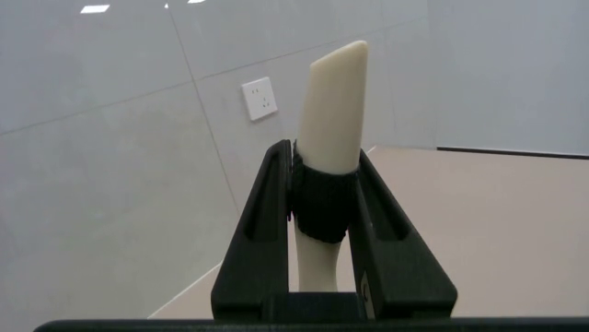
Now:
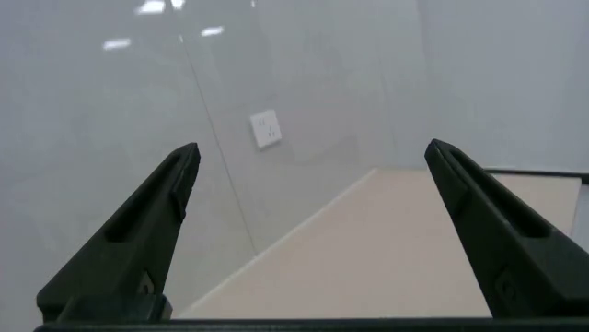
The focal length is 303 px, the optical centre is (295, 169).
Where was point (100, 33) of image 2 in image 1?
out of view
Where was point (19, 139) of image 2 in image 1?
out of view
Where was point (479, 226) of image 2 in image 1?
on the gripper
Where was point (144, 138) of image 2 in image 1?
[112, 104]
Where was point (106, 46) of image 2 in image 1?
out of view
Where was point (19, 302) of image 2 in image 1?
out of view
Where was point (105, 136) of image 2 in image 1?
[62, 100]
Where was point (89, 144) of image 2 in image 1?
[41, 109]
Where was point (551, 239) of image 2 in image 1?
on the gripper
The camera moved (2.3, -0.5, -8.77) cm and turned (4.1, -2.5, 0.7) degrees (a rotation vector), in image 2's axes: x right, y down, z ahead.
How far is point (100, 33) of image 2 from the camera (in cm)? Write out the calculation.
Match in image 1: out of view, so can't triangulate
Estimated depth ~ 51.8 cm
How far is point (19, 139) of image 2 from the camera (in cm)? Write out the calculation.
Match in image 1: out of view, so can't triangulate
Estimated depth ~ 48.0 cm
